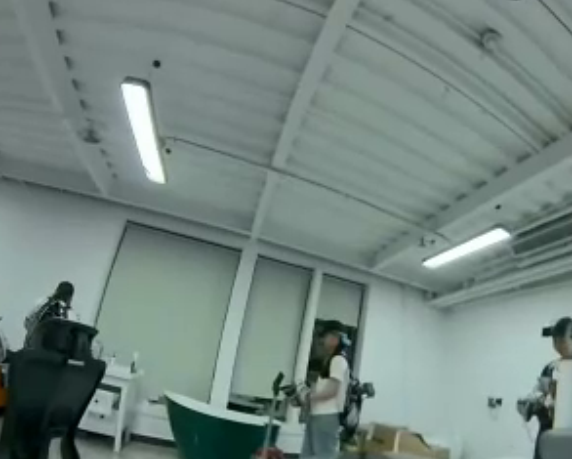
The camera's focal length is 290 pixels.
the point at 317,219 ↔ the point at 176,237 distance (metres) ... 1.8
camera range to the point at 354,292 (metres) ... 4.0
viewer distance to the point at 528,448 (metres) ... 1.9
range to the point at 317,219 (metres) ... 3.5
